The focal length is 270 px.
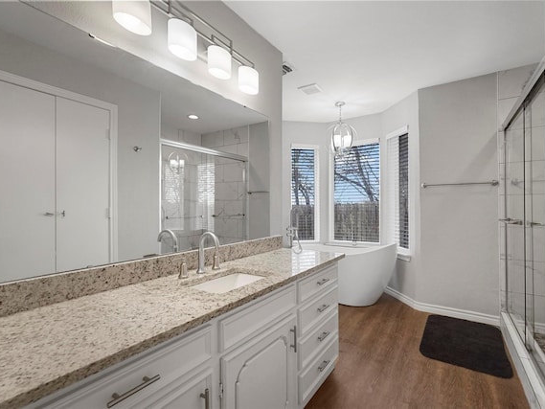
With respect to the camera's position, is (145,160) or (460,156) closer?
(145,160)

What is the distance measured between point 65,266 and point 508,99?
3.81 m

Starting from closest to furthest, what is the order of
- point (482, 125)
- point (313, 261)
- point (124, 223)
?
point (124, 223)
point (313, 261)
point (482, 125)

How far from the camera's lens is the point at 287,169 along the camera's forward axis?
4.30 meters

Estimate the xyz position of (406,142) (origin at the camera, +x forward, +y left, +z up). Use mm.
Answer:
(3492, -1745, 808)

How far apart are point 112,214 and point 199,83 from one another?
94 cm

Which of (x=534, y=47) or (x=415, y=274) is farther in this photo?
(x=415, y=274)

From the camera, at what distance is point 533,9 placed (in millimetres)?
1834

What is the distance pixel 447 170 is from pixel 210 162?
2620mm

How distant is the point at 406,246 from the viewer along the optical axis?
137 inches

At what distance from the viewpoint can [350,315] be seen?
301cm

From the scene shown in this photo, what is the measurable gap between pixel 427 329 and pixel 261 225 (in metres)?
1.98

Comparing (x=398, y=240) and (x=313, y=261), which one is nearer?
(x=313, y=261)

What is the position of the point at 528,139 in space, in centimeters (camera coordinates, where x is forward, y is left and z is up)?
(208, -200, 51)

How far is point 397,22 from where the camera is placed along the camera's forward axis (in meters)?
1.99

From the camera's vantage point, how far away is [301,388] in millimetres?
1538

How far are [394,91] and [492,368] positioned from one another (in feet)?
9.38

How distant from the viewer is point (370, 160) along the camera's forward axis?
403 cm

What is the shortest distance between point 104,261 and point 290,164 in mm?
3392

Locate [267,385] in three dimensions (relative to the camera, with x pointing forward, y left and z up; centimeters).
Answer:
(127, 2, -84)

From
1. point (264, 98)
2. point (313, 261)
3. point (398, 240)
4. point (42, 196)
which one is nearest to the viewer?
point (42, 196)

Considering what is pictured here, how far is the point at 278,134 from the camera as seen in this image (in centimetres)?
244

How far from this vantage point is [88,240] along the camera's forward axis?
118cm
